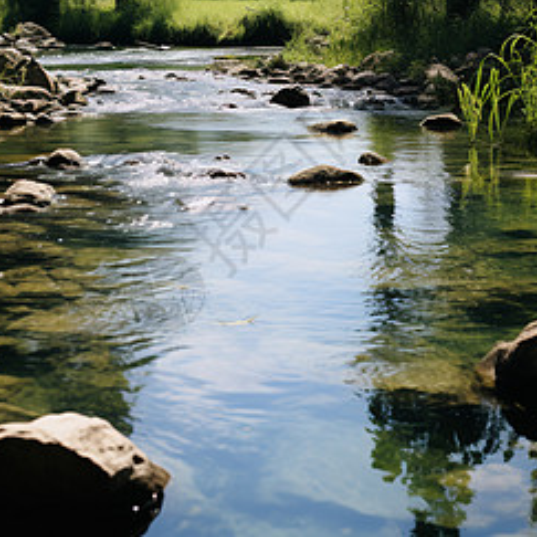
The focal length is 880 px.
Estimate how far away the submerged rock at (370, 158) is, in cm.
761.3
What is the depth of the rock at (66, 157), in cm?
752.3
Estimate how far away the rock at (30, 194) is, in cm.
578.1
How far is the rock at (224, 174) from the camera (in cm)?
694.1
